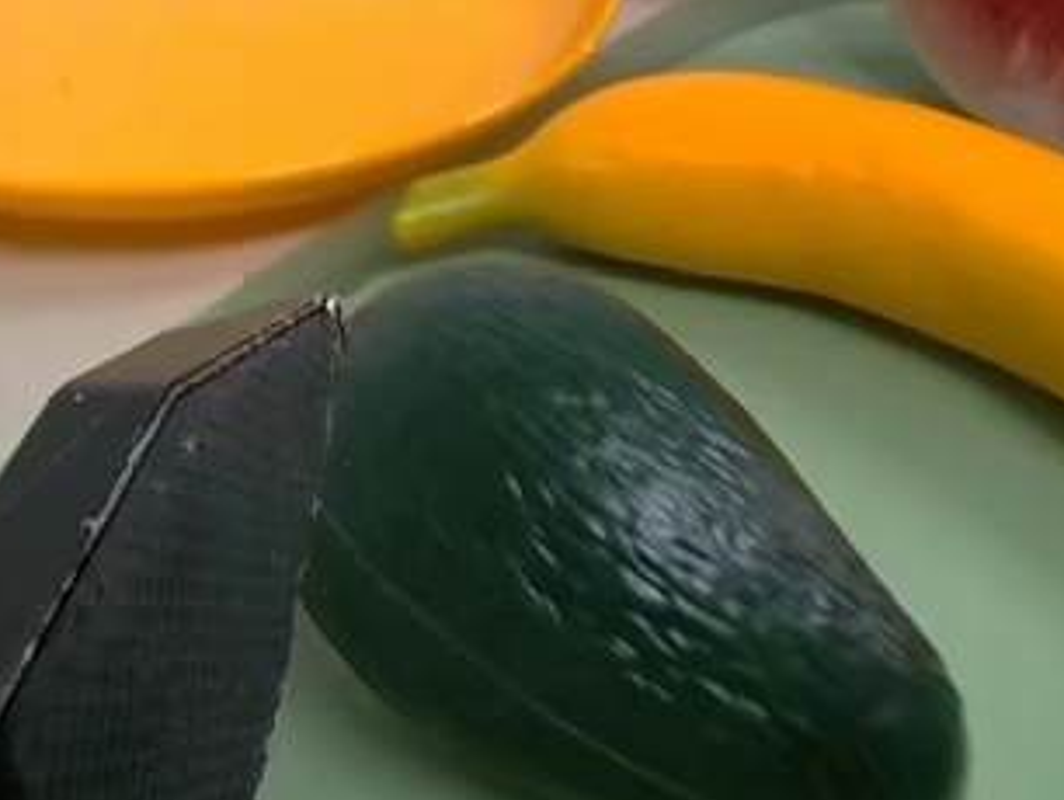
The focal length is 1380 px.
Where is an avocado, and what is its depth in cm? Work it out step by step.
Pixel: (620, 582)
Edges: (451, 756), (773, 449)
Apparent size = sqrt((773 - 451)^2 + (756 - 449)^2) = 445 px
Physical size: about 5.2 cm
Depth = focal length * physical size / apparent size = 1380 * 5.2 / 445 = 16.1 cm
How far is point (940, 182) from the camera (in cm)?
24.0
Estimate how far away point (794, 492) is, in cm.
16.7
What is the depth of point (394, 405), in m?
0.166
